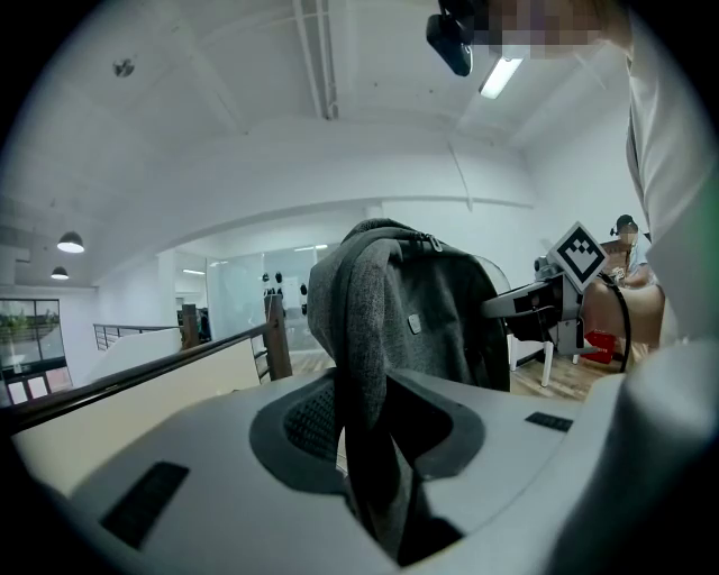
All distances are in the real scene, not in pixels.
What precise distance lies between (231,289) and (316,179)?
3459 mm

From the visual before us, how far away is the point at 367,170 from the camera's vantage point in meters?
1.631

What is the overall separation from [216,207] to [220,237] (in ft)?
8.151

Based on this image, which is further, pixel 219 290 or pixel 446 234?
pixel 219 290

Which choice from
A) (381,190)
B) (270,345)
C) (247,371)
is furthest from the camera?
(381,190)

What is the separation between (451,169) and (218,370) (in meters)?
2.801

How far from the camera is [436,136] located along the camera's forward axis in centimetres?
168.3

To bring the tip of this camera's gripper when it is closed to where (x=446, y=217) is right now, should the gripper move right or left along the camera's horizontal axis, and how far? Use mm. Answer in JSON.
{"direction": "right", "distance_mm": 925}

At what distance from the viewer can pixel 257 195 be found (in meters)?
1.578

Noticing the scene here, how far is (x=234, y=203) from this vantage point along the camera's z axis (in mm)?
1564

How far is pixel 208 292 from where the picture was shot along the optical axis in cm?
308.6

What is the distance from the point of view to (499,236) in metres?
1.724

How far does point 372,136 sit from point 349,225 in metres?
2.034

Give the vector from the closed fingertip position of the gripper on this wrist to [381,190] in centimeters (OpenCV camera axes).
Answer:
(19.0, -105.0, 151.9)

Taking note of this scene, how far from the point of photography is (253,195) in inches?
62.03

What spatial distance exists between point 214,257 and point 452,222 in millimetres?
4806

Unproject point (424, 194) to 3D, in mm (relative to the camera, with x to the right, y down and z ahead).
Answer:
(666, -982, 1646)

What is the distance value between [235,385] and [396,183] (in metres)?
2.205

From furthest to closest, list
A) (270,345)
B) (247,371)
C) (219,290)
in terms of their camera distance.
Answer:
(219,290), (270,345), (247,371)

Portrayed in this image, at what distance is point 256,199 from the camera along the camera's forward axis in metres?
1.577

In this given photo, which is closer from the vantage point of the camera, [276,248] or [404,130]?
[404,130]

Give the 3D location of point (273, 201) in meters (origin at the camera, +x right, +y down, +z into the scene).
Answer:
(-0.950, -0.901, 1.585)

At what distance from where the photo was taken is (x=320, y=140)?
5.295 feet

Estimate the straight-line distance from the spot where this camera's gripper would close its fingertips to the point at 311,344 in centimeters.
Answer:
387.5

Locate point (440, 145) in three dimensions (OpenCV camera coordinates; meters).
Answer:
(1.001, -1.792, 1.681)

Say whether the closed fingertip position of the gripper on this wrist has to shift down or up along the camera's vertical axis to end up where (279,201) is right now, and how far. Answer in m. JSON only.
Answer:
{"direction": "up", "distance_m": 0.947}
